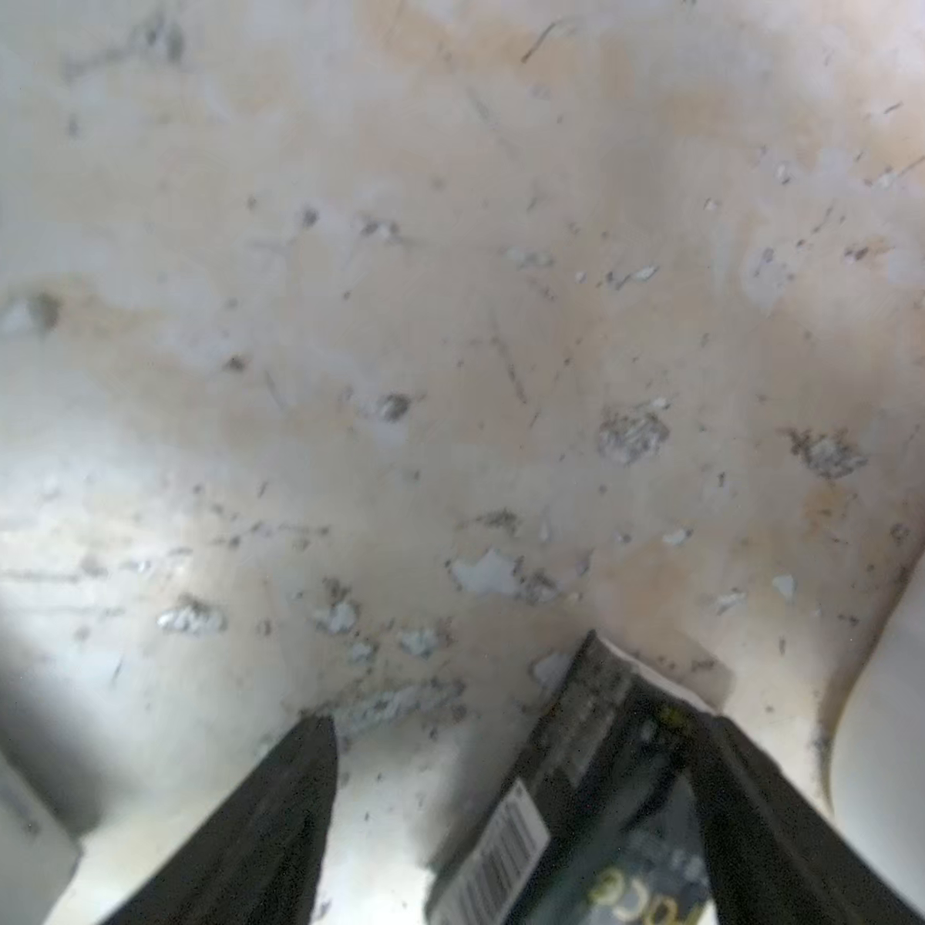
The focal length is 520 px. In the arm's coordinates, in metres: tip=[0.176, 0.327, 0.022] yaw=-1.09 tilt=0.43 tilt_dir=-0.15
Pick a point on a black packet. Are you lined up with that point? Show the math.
Black packet: at (600, 802)
Where the gripper would land: (479, 704)
Gap right in the image: about 0.016 m
Gap up in the image: about -0.005 m
Image right, in the arm's axes = (cos(yaw), sin(yaw)) = (cos(-1.09), sin(-1.09)) = (0.462, -0.887)
Image up, in the arm's axes = (-sin(yaw), cos(yaw)) = (0.887, 0.462)
Move = gap right * image right + gap up * image up = 0.016 * (0.462, -0.887) + (-0.005) * (0.887, 0.462) = (0.003, -0.017) m
Goal = tip + move = (0.176, 0.327) + (0.003, -0.017) = (0.179, 0.310) m
Distance to move = sqrt(0.003^2 + (-0.017)^2) = 0.017 m
Lined up (within 0.02 m)? 0.017 < 0.02, so yes
